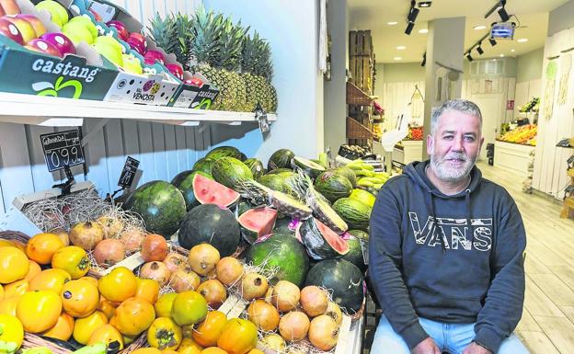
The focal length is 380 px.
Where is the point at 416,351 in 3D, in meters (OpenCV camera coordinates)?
(0.51, 0.68, 1.50)

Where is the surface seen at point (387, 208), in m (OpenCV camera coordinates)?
(0.44, 0.14, 1.67)

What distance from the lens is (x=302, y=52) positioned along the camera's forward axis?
118 inches

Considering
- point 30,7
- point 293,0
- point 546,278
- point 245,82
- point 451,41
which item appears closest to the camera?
point 30,7

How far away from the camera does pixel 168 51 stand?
1998 millimetres

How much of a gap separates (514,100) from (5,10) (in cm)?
1518

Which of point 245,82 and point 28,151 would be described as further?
point 245,82

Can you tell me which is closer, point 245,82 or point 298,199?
point 298,199

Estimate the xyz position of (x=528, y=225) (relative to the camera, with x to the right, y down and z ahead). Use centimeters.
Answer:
(331, 67, 524)

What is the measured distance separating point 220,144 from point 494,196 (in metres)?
2.07

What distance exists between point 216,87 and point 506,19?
6675mm

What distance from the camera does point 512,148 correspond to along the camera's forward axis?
10.6m

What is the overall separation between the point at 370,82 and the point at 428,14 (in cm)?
243

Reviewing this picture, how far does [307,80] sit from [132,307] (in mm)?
2346

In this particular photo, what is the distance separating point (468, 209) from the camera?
64.7 inches

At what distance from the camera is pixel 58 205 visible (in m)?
1.40

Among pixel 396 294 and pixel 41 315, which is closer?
pixel 41 315

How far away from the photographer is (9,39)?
83cm

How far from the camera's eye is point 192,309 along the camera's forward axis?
3.46 feet

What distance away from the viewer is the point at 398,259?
1.66 m

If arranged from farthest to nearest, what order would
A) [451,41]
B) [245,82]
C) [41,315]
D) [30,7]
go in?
1. [451,41]
2. [245,82]
3. [30,7]
4. [41,315]

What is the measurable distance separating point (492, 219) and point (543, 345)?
1.58 m

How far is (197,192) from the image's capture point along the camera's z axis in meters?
1.90
